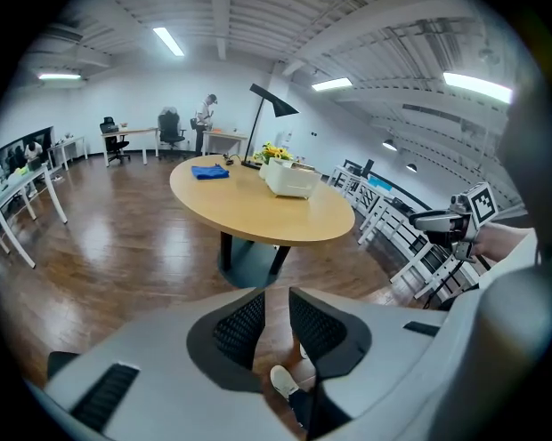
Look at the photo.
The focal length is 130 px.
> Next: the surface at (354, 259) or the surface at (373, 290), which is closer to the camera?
The surface at (373, 290) is closer.
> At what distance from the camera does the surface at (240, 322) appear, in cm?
It's roughly 7.1cm from the lens.
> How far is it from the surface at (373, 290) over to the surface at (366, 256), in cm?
I'd say 48.3cm.
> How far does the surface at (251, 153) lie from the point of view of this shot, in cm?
Its depth is about 339.5cm.
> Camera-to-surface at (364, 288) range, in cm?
Approximately 106.9cm.
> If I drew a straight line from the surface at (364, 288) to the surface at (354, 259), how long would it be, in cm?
It comes to 37.3cm.
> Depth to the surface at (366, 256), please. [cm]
Close to 144.6cm.
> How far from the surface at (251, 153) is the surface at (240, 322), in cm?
approx 388.1cm
